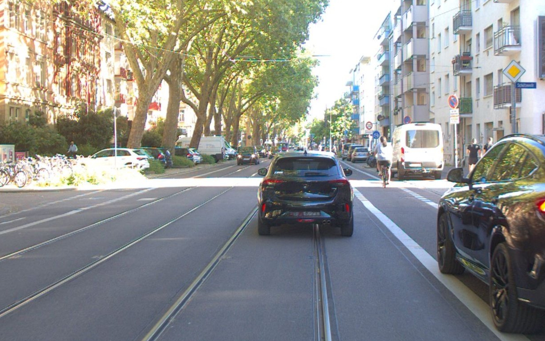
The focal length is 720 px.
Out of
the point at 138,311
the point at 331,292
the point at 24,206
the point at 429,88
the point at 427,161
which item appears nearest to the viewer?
the point at 138,311

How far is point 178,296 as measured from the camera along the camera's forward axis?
24.9 ft

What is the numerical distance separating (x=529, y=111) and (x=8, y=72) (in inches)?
1360

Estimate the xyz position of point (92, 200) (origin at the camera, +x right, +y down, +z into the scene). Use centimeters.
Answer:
(-560, 89, 2258)

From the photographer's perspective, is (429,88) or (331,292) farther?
(429,88)

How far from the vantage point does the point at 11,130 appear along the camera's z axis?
4684cm

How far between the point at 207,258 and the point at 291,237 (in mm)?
2594

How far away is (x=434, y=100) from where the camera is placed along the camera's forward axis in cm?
6194

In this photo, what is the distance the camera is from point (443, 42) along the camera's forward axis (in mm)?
55306

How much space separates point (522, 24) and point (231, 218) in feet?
83.1

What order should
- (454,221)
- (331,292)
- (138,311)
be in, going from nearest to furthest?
(138,311) → (331,292) → (454,221)

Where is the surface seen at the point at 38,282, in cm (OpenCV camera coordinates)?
(-275, 125, 857)

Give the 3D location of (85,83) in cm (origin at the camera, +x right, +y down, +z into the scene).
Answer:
(-1784, -785, 6873)

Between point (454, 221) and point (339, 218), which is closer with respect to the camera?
point (454, 221)

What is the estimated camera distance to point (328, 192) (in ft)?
39.3

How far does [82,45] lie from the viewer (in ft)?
224

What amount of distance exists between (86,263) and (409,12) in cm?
5738

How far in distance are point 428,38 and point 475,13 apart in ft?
55.4

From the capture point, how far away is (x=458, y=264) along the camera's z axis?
8994 mm

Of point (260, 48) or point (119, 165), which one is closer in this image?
point (119, 165)

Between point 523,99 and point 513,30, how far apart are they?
3386 millimetres

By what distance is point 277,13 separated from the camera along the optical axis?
132 feet

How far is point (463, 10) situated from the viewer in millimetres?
48793
